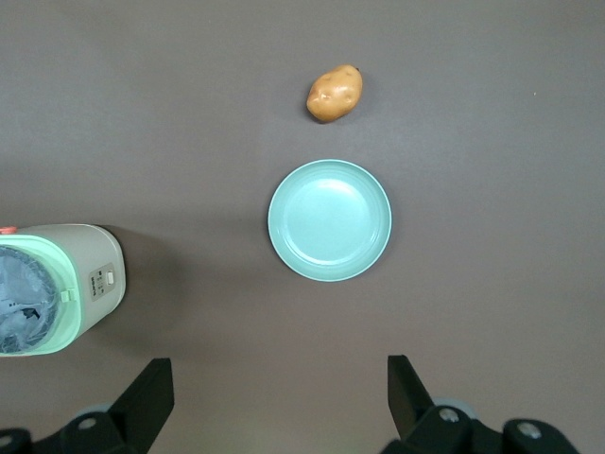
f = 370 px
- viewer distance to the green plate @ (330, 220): 598mm
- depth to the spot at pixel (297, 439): 665mm
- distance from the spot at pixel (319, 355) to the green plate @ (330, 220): 240mm
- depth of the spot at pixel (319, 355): 641mm
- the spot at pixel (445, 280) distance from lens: 620mm
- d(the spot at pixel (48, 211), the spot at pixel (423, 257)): 639mm
